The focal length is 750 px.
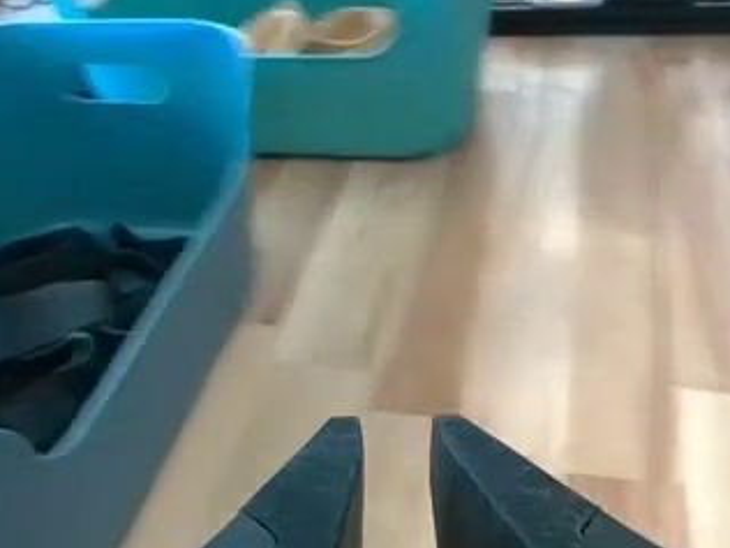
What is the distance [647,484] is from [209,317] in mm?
190

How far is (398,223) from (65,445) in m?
0.242

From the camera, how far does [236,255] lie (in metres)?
0.345

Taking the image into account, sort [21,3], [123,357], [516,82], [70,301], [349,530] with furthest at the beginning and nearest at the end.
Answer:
1. [21,3]
2. [516,82]
3. [70,301]
4. [123,357]
5. [349,530]

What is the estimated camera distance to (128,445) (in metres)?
0.262

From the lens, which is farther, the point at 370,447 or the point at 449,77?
the point at 449,77

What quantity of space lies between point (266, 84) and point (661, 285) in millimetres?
240

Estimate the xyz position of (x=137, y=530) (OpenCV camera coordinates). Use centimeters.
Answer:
(-8.9, 10.0, 28.2)

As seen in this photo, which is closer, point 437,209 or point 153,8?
point 437,209

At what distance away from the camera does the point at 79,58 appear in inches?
14.95

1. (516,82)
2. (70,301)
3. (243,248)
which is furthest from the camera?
(516,82)

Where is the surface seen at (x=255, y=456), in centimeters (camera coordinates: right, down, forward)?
(-4.6, 7.6, 30.5)

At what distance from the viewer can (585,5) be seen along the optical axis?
0.566 m

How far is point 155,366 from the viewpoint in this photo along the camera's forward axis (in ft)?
0.900

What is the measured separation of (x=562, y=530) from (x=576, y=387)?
0.853 feet

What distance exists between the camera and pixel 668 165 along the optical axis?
0.438m

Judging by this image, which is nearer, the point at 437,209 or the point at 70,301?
the point at 70,301

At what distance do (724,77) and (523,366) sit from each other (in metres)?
0.295

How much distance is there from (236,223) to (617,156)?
0.785 feet

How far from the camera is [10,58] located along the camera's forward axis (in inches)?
15.13

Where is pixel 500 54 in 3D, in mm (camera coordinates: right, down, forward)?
(99, -161, 566)

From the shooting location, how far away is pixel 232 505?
11.32 inches

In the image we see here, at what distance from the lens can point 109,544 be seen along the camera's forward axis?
267mm
